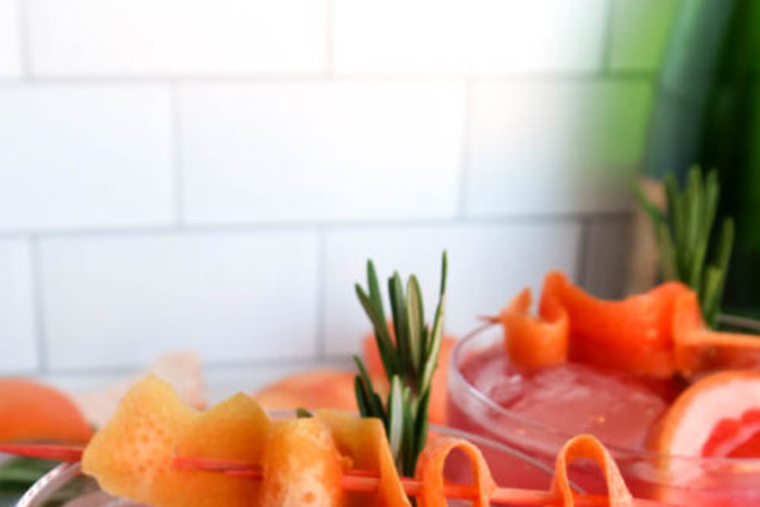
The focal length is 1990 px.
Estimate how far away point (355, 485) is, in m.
0.272
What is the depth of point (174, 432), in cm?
27.2
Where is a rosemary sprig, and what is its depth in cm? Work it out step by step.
Location: (401, 362)
Edge pixels: (399, 274), (401, 473)
Size in pixels = sqrt((401 - 399)^2 + (473 - 274)^2) = 199 px
True size ≈ 3.0 cm
Distance from the camera = focal length * true size / size in pixels = 1990 * 3.0 / 199 = 30.0 cm
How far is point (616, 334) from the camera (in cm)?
35.7
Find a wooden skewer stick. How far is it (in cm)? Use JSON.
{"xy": [349, 479], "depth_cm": 27.2}
